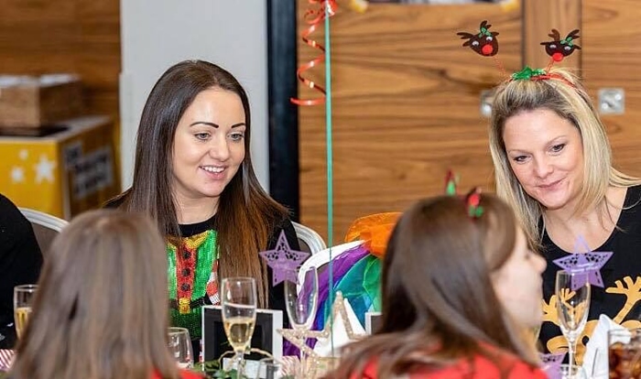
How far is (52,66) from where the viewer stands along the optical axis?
967cm

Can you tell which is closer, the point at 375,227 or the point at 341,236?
the point at 375,227

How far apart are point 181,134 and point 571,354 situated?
1.40 metres

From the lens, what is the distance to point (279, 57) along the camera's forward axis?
6855mm

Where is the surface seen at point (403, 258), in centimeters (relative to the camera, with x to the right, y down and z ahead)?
(12, 10, 305)

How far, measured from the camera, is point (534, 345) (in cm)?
340

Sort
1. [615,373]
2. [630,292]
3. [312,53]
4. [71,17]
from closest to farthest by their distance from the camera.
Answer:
[615,373] < [630,292] < [312,53] < [71,17]

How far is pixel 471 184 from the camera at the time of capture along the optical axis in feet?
22.7

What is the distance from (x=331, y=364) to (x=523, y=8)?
324cm

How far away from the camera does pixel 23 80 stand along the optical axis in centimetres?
905

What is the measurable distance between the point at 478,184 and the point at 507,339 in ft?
12.8

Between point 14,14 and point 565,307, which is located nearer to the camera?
point 565,307

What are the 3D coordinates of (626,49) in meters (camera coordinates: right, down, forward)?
(0.94, -0.43, 6.58)

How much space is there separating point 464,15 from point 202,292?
7.69ft

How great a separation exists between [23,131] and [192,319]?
155 inches

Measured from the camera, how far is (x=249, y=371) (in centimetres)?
367

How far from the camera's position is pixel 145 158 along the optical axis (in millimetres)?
4829

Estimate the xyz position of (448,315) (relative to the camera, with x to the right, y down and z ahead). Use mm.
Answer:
(178, 175, 2968)

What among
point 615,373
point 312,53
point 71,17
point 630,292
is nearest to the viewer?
point 615,373

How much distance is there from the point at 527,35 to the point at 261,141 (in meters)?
0.94

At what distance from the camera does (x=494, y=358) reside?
292cm

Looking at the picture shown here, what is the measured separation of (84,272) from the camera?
2.90 m

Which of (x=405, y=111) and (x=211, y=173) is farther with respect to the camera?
(x=405, y=111)
